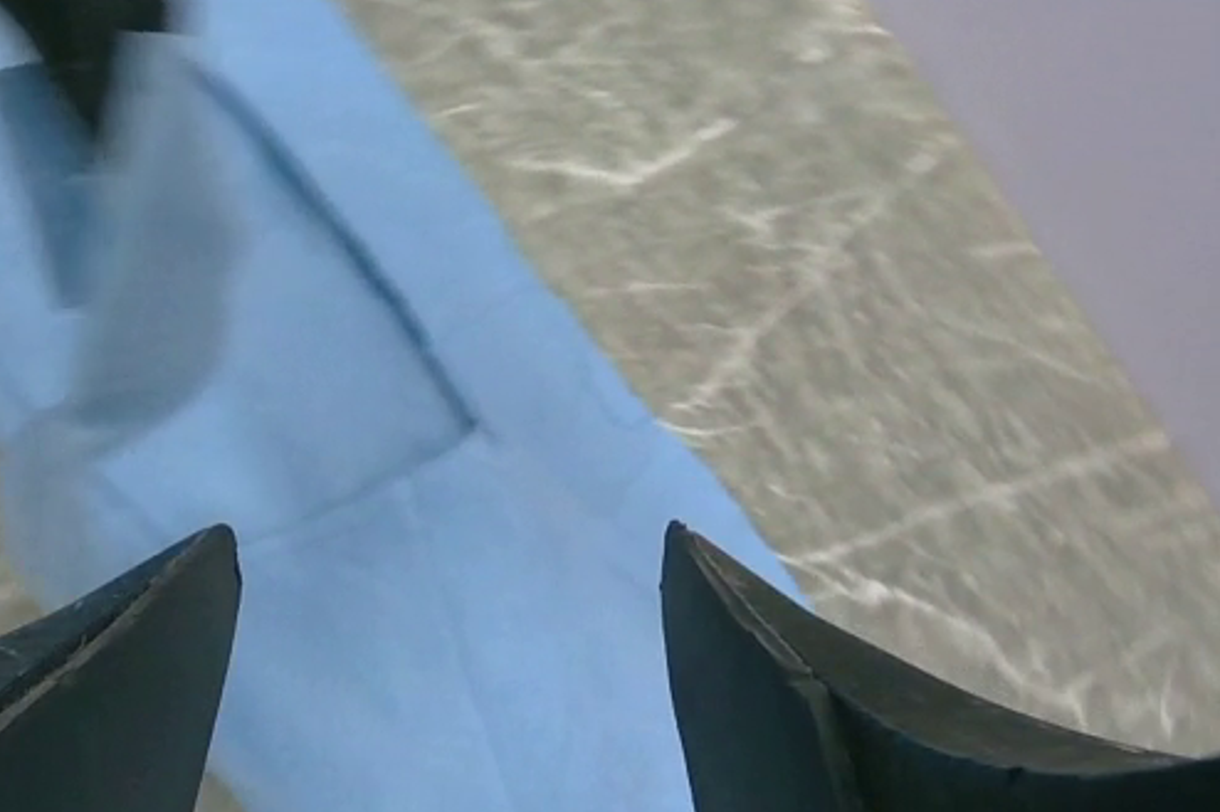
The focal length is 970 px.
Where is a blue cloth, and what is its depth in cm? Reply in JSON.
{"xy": [270, 324], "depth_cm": 44.6}
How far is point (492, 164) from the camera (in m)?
0.525
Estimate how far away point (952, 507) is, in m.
0.555
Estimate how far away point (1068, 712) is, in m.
0.538
